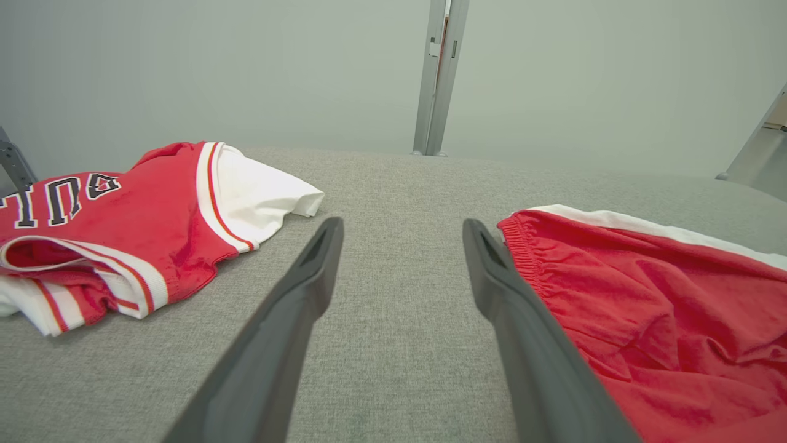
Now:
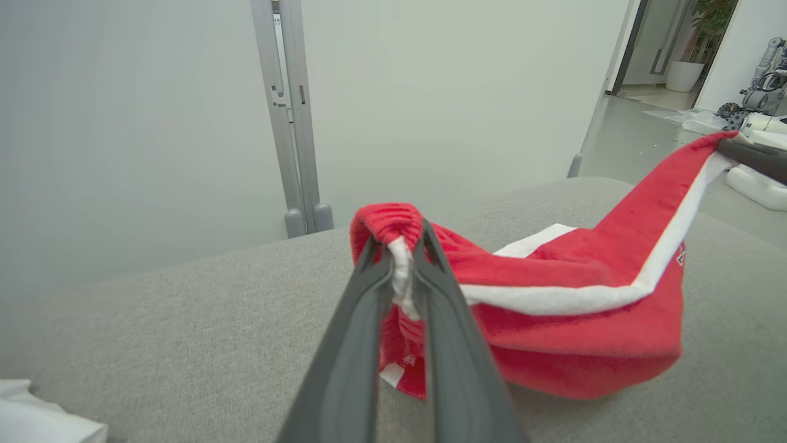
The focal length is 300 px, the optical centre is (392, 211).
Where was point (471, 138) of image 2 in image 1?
[604, 124]
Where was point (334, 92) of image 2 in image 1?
[482, 51]
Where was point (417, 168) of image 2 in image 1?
[538, 142]
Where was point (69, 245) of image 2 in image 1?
[254, 136]
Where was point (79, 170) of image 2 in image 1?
[277, 79]
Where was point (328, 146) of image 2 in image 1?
[461, 101]
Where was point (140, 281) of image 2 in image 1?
[324, 149]
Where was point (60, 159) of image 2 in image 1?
[268, 67]
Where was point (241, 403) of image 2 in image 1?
[398, 219]
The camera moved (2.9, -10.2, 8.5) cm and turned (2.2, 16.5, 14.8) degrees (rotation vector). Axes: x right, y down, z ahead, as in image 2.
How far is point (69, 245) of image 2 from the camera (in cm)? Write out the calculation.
Match in image 1: (254, 136)
Lens distortion: too large to triangulate
Estimated depth ≈ 51.7 cm
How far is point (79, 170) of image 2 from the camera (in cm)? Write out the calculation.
Match in image 1: (277, 79)
Lens distortion: too large to triangulate
Estimated depth ≈ 47.6 cm
